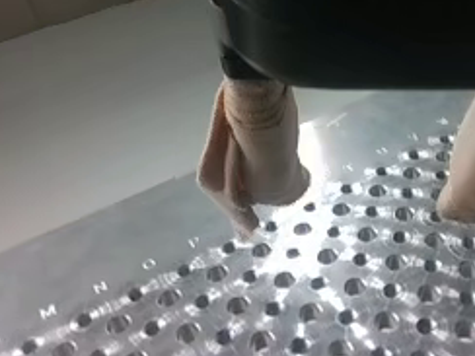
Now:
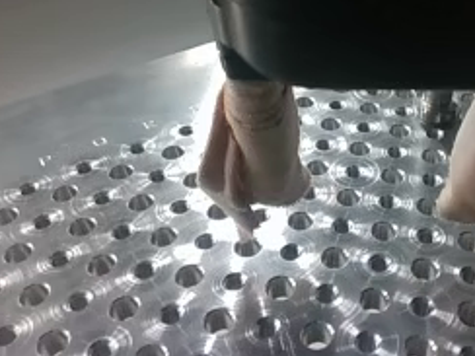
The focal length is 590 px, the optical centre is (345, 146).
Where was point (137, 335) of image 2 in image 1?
out of view
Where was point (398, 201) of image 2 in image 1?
out of view
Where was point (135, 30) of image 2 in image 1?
[194, 63]
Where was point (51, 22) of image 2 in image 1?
[116, 60]
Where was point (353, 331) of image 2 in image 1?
out of view
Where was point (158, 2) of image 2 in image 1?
[214, 35]
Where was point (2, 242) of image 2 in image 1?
[175, 321]
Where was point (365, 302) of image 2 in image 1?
out of view
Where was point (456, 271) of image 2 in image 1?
out of view
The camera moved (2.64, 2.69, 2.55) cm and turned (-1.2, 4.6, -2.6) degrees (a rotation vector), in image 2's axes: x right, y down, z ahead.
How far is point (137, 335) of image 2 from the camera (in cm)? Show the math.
In image 1: out of view, so can't triangulate
Depth ~ 16.4 cm
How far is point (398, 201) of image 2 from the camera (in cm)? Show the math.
In image 1: out of view, so can't triangulate
Depth ~ 20.7 cm
